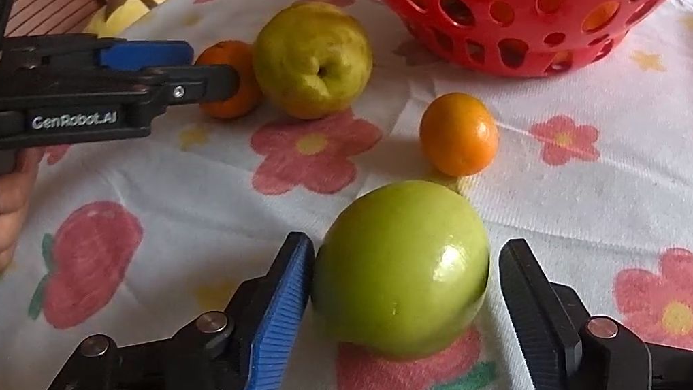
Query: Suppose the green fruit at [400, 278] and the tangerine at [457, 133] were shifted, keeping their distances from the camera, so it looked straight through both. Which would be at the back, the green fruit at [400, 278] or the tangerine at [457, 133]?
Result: the tangerine
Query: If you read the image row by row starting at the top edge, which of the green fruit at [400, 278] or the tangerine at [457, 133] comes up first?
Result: the tangerine
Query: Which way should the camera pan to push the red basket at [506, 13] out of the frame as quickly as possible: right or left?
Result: left
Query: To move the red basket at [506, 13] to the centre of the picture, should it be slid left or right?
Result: left
